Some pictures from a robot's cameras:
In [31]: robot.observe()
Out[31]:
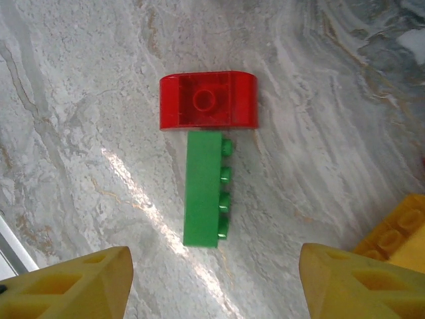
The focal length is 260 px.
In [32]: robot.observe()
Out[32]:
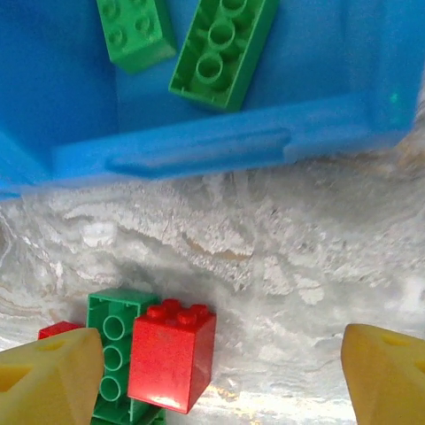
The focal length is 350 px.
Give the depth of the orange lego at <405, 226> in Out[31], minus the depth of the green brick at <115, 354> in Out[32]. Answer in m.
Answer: -0.040m
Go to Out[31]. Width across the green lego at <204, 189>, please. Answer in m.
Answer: approximately 0.021m
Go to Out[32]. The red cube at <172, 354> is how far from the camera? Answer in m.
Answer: approximately 0.158m
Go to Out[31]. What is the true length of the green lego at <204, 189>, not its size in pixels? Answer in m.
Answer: approximately 0.063m
